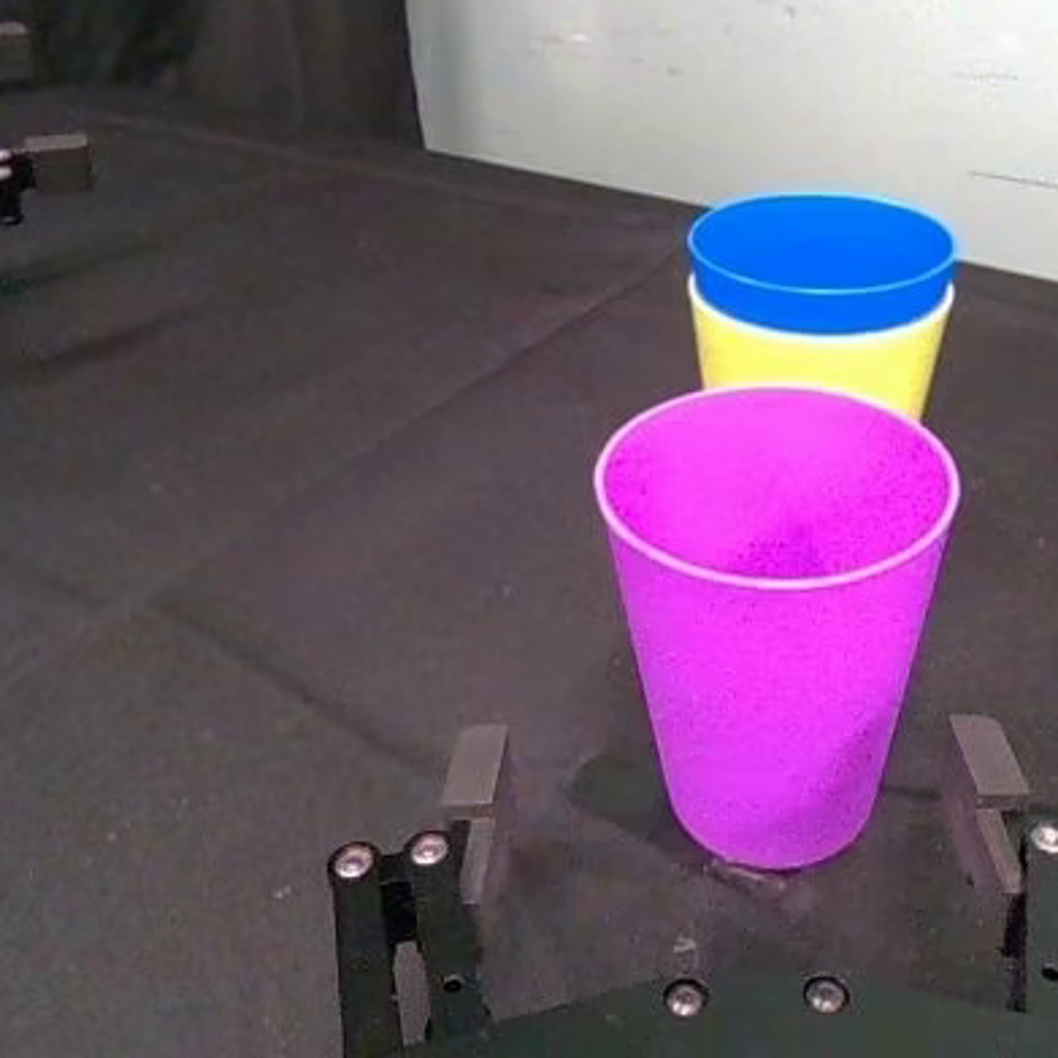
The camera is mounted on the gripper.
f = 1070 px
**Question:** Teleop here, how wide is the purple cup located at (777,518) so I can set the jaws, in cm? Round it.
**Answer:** I'd estimate 5 cm.

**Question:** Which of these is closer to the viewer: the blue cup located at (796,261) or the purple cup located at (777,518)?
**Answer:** It's the purple cup.

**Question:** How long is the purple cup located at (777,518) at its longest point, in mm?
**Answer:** Approximately 91 mm.

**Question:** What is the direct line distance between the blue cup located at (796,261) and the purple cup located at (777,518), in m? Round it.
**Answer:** Around 0.08 m.

